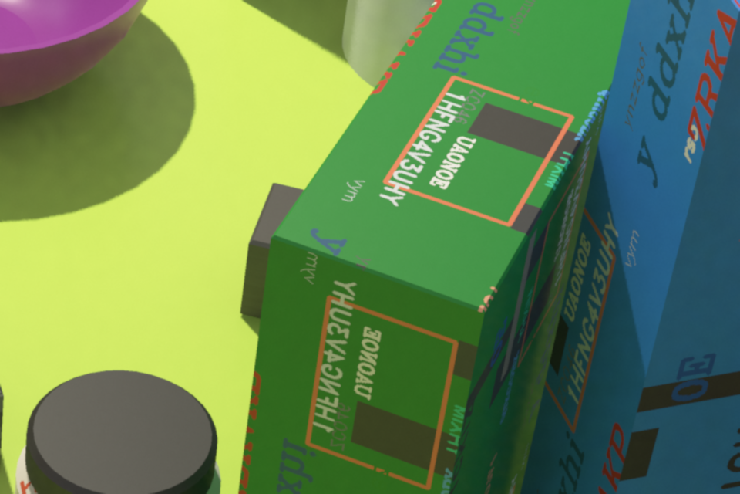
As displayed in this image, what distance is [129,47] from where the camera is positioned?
1.148 meters

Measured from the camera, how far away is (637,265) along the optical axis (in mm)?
790

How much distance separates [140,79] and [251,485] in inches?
14.14

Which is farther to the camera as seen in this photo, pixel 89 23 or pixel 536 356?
pixel 89 23

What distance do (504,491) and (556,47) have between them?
0.499 feet

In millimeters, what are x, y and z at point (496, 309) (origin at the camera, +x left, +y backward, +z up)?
(-35, -751, -17)

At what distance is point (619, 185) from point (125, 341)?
10.85 inches

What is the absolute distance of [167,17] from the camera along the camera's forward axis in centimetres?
116.8

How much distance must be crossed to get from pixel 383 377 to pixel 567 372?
0.104 meters

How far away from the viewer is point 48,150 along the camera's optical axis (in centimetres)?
108.9

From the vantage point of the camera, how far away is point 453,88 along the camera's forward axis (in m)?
0.808

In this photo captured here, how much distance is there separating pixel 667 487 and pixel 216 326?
0.799 feet

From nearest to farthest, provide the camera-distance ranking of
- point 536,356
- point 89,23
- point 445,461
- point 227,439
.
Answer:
1. point 445,461
2. point 536,356
3. point 227,439
4. point 89,23

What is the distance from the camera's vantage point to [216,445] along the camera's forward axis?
835 mm

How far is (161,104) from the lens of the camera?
1121 millimetres

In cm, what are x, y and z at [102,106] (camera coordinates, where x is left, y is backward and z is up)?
(11.0, -111.6, 5.8)

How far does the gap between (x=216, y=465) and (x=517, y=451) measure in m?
0.101

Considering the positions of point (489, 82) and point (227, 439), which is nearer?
point (489, 82)

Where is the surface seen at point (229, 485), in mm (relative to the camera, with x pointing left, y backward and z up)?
(50, -960, -84)

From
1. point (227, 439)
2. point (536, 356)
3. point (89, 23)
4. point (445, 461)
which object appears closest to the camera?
point (445, 461)

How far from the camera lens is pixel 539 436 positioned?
87.7 cm

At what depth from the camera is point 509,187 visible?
77.5 cm

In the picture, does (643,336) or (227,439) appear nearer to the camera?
(643,336)
